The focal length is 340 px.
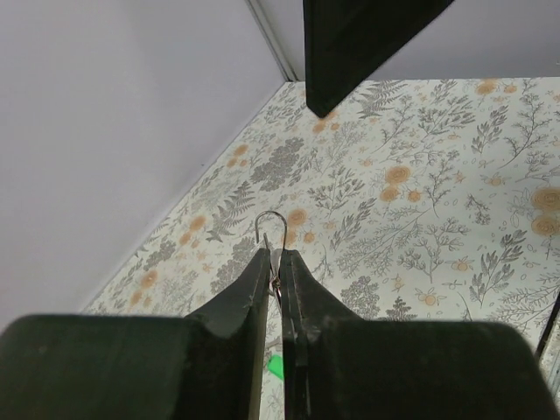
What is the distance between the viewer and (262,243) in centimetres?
59.5

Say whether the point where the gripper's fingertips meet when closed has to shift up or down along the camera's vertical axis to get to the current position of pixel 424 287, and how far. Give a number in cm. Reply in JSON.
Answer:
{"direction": "down", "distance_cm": 7.1}

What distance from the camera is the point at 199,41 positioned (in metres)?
0.77

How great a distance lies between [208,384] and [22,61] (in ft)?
2.41

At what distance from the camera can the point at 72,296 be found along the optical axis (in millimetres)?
723

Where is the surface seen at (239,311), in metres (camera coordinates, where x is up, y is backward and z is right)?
(-0.023, -0.081, -0.010)

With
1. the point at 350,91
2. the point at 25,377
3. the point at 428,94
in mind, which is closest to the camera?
the point at 25,377

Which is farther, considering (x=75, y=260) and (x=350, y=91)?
(x=75, y=260)

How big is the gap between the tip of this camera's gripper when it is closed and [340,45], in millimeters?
101

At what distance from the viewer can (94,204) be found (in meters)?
0.70

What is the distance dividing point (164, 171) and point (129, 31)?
0.29 metres

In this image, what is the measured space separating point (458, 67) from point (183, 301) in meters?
0.68

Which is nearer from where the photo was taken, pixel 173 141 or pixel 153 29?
pixel 153 29

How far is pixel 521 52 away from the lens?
0.57m

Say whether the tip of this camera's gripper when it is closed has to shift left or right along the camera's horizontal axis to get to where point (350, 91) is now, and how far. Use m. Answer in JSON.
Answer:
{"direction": "right", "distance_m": 0.037}

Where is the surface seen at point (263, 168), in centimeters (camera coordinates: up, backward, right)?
(10.0, -73.2, -4.0)

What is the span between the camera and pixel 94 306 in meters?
0.71

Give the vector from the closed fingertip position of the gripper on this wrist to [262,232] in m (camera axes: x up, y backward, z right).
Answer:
(-0.013, -0.465, -0.032)

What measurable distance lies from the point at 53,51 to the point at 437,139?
0.68 meters

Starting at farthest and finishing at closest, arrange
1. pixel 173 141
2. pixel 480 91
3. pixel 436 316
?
pixel 173 141 > pixel 480 91 > pixel 436 316

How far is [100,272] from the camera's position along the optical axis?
0.75 meters

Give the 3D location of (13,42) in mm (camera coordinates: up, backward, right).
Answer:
(283, -554, -441)

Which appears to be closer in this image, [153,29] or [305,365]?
[305,365]

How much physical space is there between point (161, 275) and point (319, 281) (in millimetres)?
341

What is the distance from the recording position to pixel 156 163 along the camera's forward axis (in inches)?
30.55

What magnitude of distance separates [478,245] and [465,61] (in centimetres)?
41.1

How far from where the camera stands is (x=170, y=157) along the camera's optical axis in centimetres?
79.7
